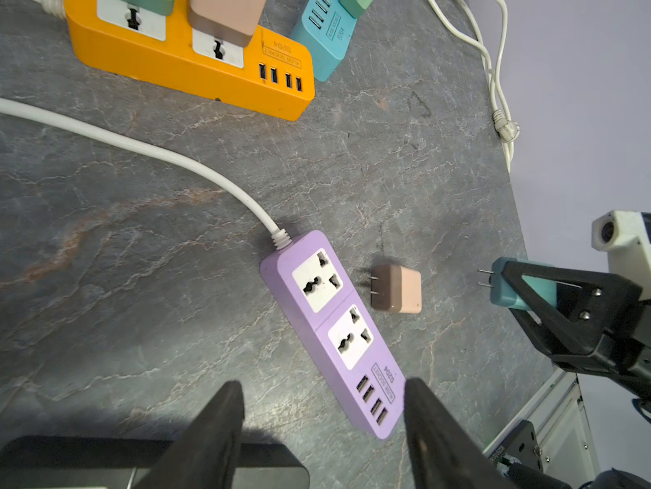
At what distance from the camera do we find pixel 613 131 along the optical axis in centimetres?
42.9

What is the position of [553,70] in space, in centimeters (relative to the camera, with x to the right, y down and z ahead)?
(39.1, -27.9, 47.7)

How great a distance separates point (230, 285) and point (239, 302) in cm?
1.4

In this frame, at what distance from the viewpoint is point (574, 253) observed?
0.468 m

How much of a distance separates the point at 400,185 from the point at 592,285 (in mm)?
185

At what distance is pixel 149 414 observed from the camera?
0.530 ft

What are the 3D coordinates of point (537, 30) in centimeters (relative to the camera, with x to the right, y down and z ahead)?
(37.6, -35.6, 49.2)

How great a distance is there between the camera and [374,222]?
0.290m

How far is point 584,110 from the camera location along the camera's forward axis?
0.451 metres

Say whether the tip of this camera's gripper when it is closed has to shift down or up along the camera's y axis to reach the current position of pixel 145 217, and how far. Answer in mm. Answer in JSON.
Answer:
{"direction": "up", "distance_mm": 66}

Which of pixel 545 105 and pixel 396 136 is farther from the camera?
pixel 545 105

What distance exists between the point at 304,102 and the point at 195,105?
8.6cm

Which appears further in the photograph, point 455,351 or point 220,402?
point 455,351

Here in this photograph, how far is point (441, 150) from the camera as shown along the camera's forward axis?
384 millimetres

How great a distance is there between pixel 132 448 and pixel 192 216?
0.130 metres

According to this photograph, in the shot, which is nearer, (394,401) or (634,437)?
(394,401)

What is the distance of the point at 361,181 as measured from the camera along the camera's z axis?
288 mm

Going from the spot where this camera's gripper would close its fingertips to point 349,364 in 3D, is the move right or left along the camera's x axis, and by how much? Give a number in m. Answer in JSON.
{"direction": "right", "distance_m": 0.021}

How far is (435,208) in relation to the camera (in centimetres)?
35.5

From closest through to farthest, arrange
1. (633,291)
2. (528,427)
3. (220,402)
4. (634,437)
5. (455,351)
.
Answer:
(220,402), (633,291), (455,351), (528,427), (634,437)

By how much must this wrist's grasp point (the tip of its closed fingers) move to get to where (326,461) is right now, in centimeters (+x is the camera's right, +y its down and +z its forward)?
(0.4, 11.1, 12.5)

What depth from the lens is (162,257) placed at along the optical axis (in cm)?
17.7

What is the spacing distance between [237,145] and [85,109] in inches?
3.71

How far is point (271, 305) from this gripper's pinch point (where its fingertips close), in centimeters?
12.5

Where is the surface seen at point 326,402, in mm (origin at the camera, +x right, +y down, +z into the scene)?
(1, 121, 228)

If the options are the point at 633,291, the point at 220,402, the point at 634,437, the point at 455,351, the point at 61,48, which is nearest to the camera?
the point at 220,402
